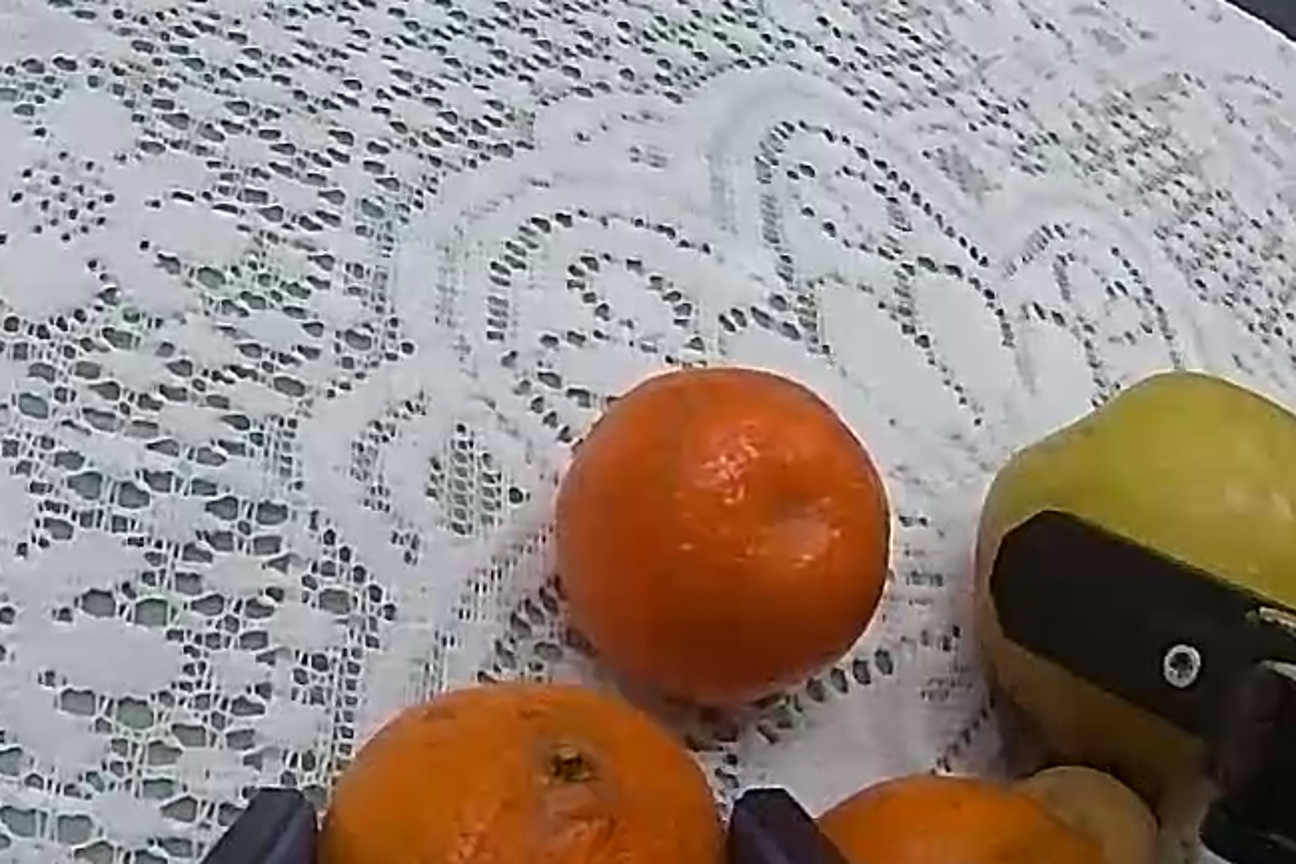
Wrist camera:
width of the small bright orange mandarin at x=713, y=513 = 43 mm.
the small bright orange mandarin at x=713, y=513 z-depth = 181 mm.
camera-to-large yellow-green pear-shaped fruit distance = 192 mm.
